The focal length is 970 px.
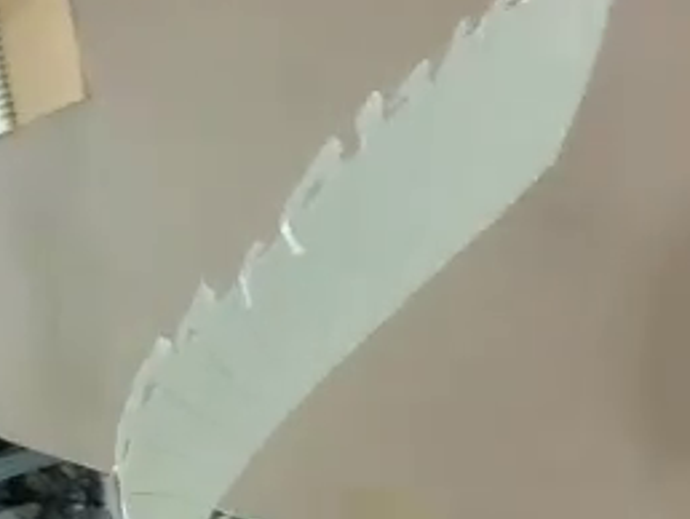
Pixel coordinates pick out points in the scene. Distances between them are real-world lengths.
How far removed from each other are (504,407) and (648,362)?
0.086 m

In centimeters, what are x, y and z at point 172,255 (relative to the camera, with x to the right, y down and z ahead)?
(-11.5, -0.3, 64.7)

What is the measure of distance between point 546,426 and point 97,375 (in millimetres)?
438

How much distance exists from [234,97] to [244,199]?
6.1 centimetres

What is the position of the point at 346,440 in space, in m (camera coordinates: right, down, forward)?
(0.002, 0.103, 0.551)

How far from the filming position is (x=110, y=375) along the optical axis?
0.749 meters

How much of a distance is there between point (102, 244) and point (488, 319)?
36.2cm

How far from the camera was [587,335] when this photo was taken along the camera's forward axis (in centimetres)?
41.7

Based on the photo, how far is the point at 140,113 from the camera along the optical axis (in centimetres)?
64.2

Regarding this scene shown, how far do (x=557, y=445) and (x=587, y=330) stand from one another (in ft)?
0.193

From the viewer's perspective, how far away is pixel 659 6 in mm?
359

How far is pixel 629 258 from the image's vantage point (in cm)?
39.4

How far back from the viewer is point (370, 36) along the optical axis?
0.476 meters

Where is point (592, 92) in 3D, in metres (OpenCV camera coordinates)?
(0.103, -0.069, 0.390)

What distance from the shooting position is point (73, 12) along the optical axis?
2.233ft

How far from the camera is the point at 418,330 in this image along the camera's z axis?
491 mm

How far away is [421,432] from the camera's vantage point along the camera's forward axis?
503 millimetres

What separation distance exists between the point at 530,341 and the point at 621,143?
0.104 m
